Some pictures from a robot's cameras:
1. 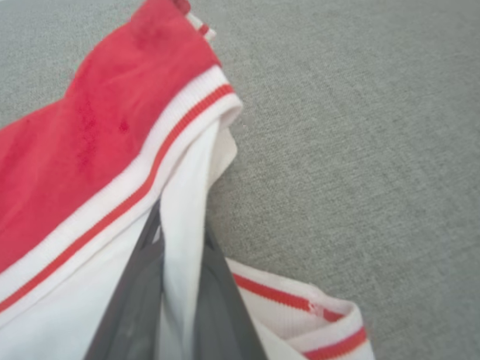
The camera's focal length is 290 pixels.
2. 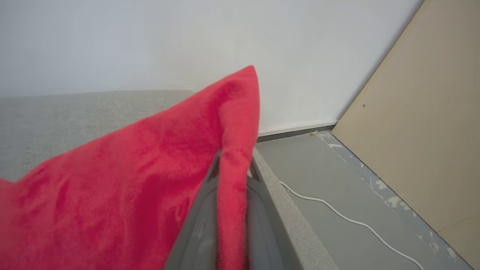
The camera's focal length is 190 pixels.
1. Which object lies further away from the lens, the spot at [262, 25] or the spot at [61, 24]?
the spot at [262, 25]
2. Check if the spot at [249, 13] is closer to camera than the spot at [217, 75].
yes
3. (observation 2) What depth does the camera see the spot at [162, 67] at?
40.5 centimeters
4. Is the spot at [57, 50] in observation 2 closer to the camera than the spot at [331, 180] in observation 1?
no
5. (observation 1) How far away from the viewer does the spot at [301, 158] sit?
12.6 centimeters
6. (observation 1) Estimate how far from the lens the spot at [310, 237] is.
10.8 centimeters
